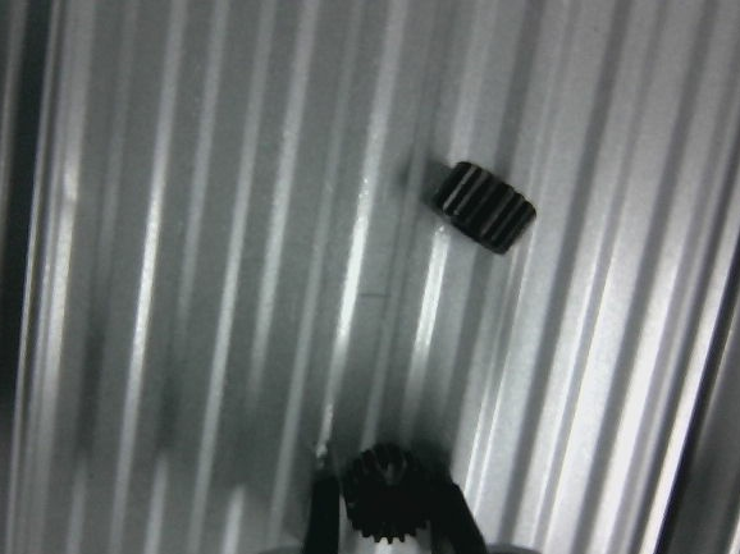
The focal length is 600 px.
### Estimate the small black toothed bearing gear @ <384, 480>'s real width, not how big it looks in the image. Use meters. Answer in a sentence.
Edge to edge, the small black toothed bearing gear @ <384, 480> spans 0.021 metres.

